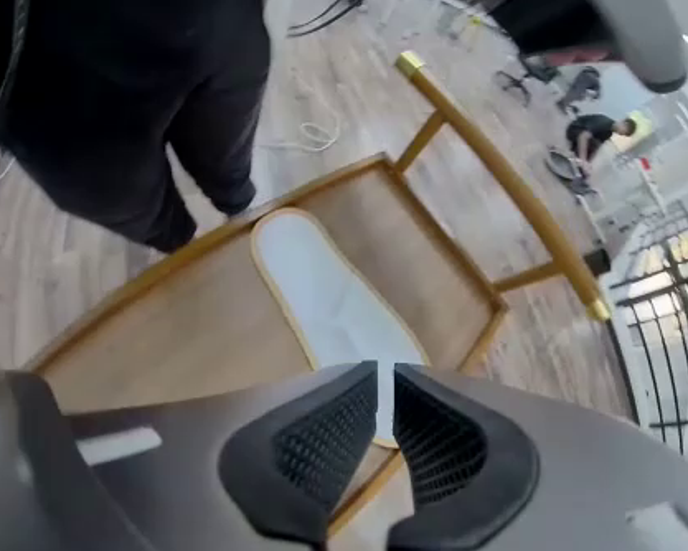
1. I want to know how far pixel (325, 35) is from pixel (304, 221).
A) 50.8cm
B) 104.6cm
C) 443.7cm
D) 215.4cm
D) 215.4cm
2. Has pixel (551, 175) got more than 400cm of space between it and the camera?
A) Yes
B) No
B) No
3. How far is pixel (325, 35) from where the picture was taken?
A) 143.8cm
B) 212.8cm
A) 143.8cm
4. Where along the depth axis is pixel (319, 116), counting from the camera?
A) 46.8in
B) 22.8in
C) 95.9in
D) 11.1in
A) 46.8in
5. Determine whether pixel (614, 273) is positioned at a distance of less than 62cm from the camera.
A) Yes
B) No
B) No
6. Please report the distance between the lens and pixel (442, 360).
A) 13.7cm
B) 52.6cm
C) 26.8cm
C) 26.8cm
